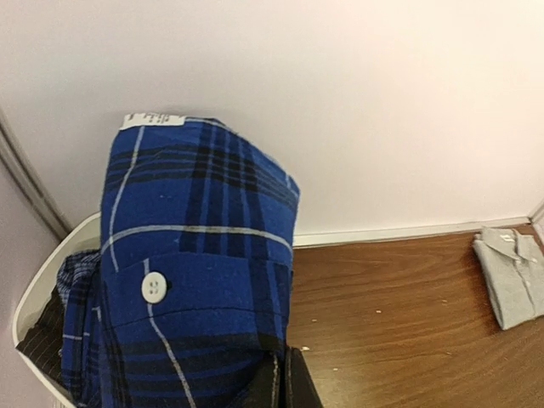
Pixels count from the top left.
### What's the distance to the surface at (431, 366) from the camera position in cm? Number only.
37.6

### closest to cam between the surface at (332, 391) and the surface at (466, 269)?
surface at (332, 391)

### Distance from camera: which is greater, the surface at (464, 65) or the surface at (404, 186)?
surface at (404, 186)

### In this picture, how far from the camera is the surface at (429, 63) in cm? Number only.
28.2

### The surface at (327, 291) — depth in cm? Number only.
45.2

